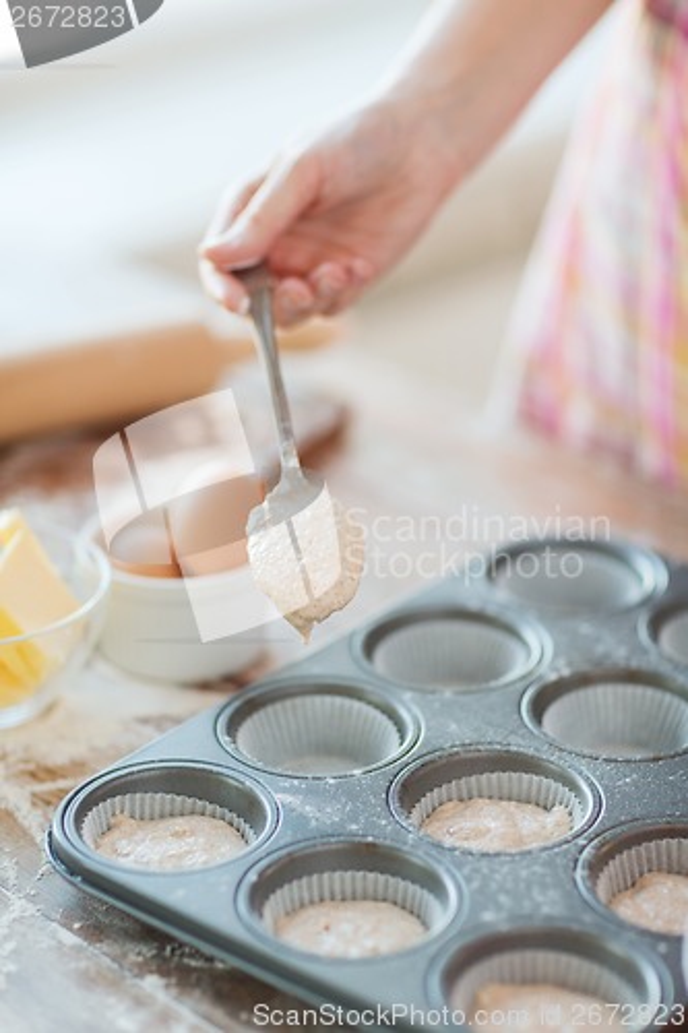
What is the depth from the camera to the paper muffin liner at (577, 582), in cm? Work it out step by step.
Edges: (488, 577), (668, 577)
Real size across the view ≈ 7.9 cm
Size in pixels = 668 - 488 = 180 px
Focal length ≈ 2440 px
Depth = focal length * real size / size in pixels = 2440 * 7.9 / 180 = 107.1 cm
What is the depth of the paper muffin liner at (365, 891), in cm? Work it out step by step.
Edges: (261, 914), (445, 912)
Real size across the view ≈ 6.5 cm
Size in pixels = sqrt((445 - 261)^2 + (914 - 912)^2) = 184 px
Depth = focal length * real size / size in pixels = 2440 * 6.5 / 184 = 86.2 cm
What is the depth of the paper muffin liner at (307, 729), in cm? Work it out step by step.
Edges: (234, 735), (401, 735)
Real size across the view ≈ 6.5 cm
Size in pixels = 401 - 234 = 167 px
Depth = focal length * real size / size in pixels = 2440 * 6.5 / 167 = 95.0 cm
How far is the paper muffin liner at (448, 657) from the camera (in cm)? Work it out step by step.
Edges: (366, 652), (531, 653)
Real size across the view ≈ 6.8 cm
Size in pixels = sqrt((531 - 366)^2 + (653 - 652)^2) = 165 px
Depth = focal length * real size / size in pixels = 2440 * 6.8 / 165 = 100.6 cm
